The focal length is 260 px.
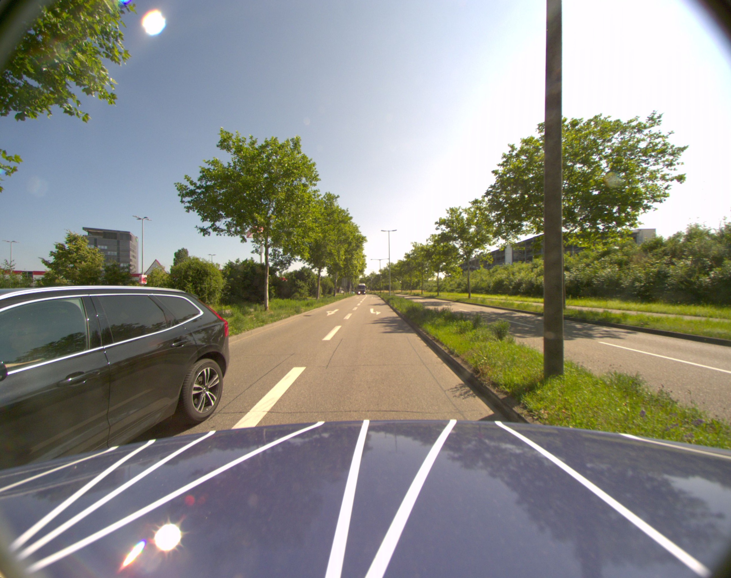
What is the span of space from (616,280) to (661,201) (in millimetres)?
13216

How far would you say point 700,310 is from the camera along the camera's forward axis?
15199 millimetres

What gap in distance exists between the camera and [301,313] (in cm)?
1655

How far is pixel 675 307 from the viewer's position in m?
17.4

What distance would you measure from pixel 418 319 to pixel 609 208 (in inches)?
409

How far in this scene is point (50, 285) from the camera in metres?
11.2

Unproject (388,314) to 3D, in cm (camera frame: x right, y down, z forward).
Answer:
(143, 149, 1686)

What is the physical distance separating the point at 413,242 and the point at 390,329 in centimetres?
5264

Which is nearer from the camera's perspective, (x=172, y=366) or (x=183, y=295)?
(x=172, y=366)

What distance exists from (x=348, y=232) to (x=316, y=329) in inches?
751

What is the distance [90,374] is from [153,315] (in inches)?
36.7

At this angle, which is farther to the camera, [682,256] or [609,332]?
[682,256]

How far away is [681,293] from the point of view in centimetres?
1844

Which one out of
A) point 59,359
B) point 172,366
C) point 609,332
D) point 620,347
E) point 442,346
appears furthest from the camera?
point 609,332

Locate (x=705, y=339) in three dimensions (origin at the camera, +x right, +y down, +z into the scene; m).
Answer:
(10.00, 1.40, 7.58)

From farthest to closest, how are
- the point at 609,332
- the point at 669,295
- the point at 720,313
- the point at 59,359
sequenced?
the point at 669,295 → the point at 720,313 → the point at 609,332 → the point at 59,359

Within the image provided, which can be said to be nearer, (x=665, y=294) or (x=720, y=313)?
(x=720, y=313)

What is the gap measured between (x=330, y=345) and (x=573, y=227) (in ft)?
49.2

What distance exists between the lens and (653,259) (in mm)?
22645

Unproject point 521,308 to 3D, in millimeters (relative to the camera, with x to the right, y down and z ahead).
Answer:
(10742, 1170, 17792)

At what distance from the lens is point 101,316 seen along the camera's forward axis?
2.28 metres

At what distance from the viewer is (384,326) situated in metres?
11.5

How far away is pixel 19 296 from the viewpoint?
32.3 ft
